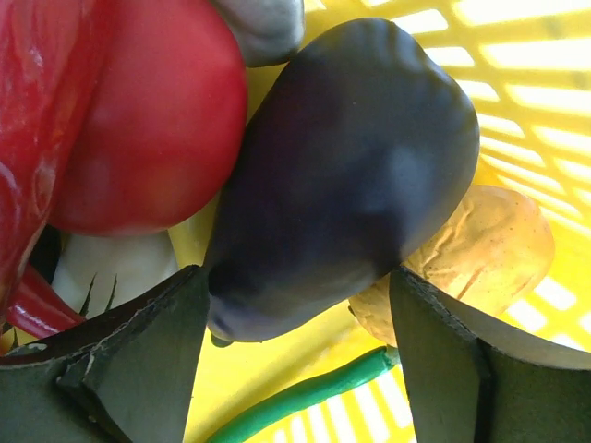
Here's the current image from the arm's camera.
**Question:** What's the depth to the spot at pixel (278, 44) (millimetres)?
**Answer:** About 123 mm

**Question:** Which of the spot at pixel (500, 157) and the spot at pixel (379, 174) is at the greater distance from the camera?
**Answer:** The spot at pixel (500, 157)

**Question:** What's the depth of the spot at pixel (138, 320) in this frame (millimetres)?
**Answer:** About 92 mm

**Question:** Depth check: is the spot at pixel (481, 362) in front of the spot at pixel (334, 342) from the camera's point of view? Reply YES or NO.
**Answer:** YES

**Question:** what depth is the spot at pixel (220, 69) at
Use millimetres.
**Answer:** About 106 mm

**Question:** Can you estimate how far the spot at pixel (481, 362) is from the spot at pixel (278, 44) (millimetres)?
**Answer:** About 103 mm

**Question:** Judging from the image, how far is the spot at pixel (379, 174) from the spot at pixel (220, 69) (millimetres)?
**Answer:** About 51 mm

